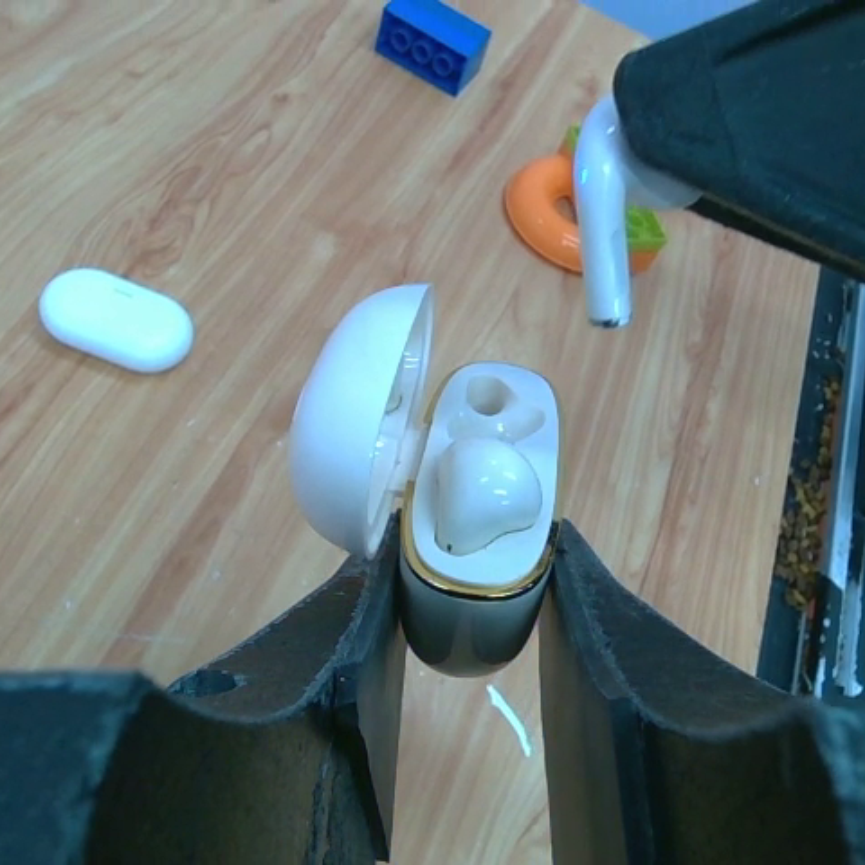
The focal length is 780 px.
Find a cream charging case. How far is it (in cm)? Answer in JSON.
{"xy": [446, 455], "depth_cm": 11.2}
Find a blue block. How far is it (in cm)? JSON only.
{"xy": [429, 40], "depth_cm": 50.2}
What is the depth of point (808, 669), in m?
0.404
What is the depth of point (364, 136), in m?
0.482
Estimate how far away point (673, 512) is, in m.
0.415
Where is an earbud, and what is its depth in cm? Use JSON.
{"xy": [489, 500], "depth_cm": 10.6}
